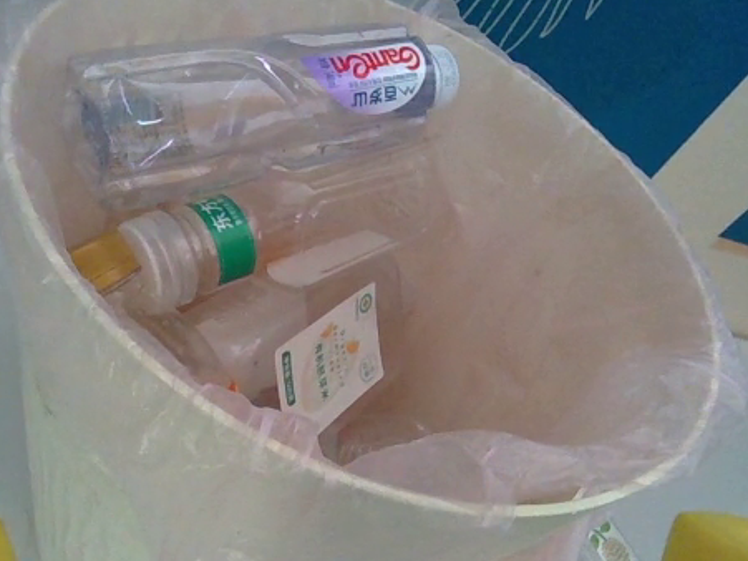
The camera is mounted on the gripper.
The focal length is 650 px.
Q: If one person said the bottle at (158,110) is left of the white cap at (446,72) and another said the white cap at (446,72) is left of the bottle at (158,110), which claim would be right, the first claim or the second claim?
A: the first claim
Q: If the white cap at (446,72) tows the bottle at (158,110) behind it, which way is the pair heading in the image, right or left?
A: right
